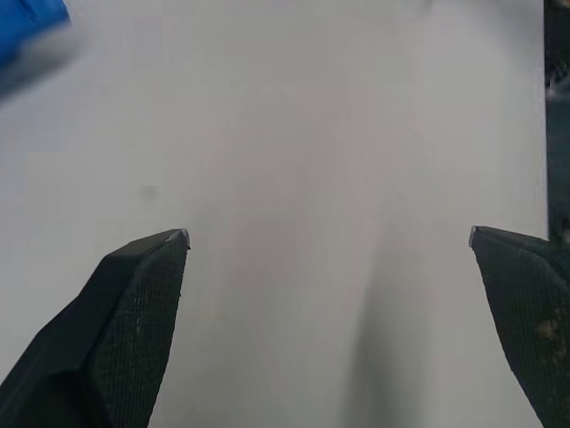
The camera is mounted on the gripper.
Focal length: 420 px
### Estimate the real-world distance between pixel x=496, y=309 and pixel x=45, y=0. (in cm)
It comes to 21.2 centimetres.

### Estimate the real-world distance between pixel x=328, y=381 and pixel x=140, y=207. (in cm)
It comes to 9.4 centimetres.

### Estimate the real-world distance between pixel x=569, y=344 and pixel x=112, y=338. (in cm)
It comes to 7.2 centimetres.

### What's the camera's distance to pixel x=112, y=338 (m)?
Around 0.063 metres.

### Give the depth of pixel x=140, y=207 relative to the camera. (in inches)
Around 6.4 inches.

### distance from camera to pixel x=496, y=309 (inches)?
Maybe 3.5 inches.

